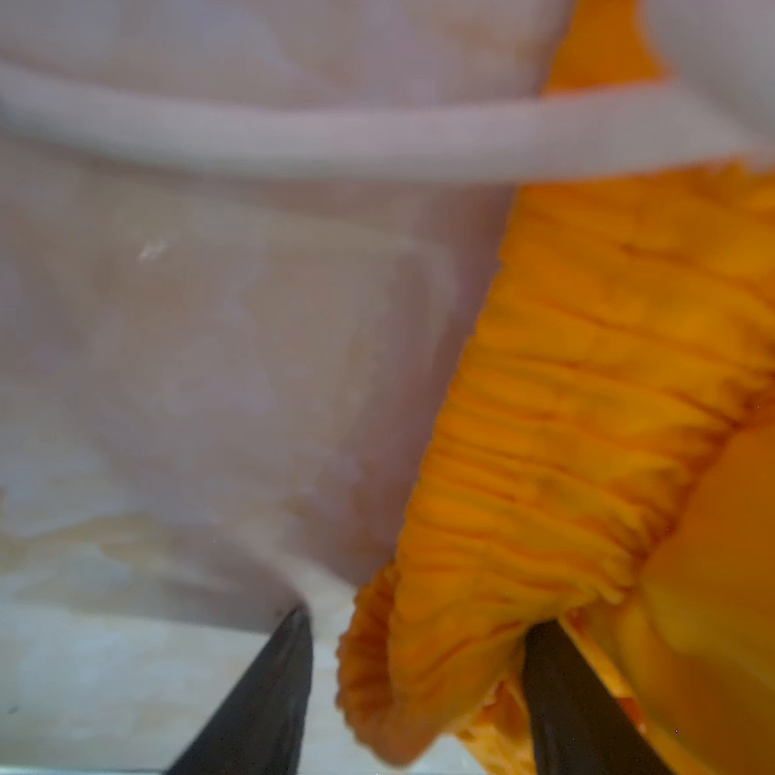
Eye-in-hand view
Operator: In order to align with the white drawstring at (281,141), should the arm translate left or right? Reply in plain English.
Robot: To line up with the white drawstring at (281,141), the gripper must shift left.
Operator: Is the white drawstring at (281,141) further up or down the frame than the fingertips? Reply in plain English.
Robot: The white drawstring at (281,141) is further up in the frame.
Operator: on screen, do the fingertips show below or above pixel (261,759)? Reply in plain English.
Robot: In the picture, the fingertips are above pixel (261,759).
